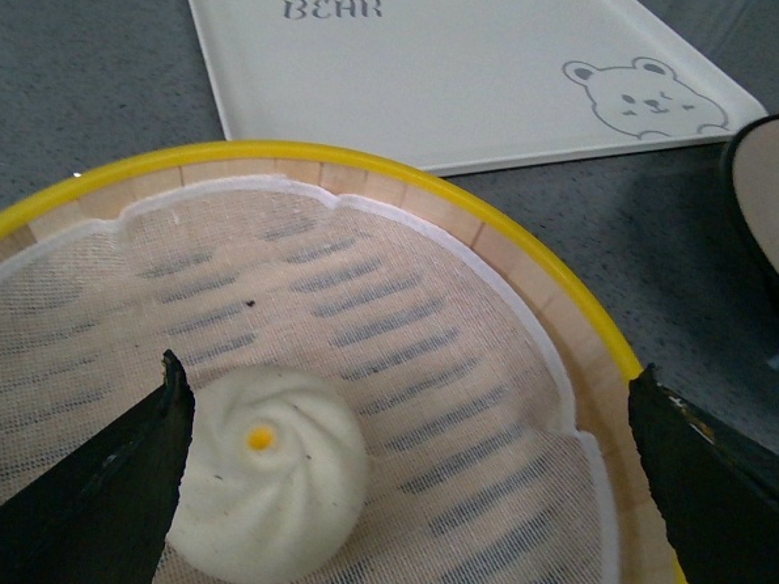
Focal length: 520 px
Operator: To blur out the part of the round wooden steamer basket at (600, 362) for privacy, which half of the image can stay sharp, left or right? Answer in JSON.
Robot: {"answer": "left"}
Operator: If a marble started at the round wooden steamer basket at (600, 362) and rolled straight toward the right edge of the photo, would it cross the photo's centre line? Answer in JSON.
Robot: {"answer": "no"}
